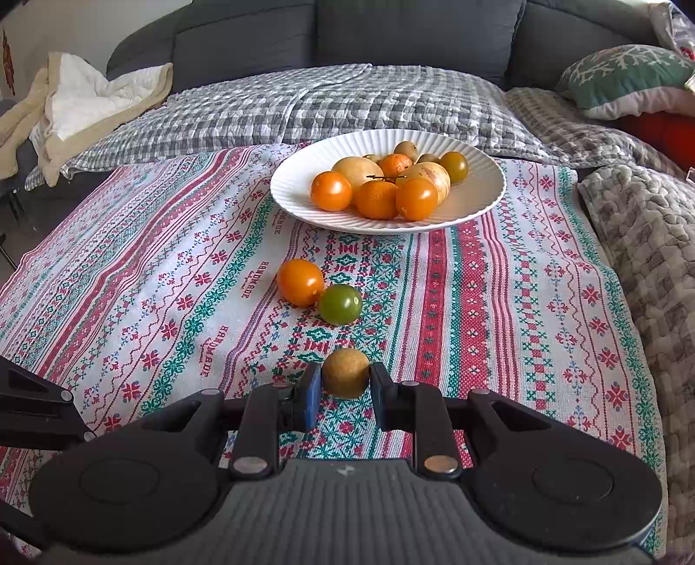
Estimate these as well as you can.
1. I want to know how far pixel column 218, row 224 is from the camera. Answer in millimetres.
~301 mm
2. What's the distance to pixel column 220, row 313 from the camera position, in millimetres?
~222 mm
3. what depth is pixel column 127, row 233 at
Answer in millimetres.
~321 mm
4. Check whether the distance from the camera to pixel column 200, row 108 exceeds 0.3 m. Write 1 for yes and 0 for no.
1
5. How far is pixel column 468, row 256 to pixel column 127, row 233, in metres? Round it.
~0.37 m
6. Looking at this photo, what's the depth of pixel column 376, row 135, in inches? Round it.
~13 in
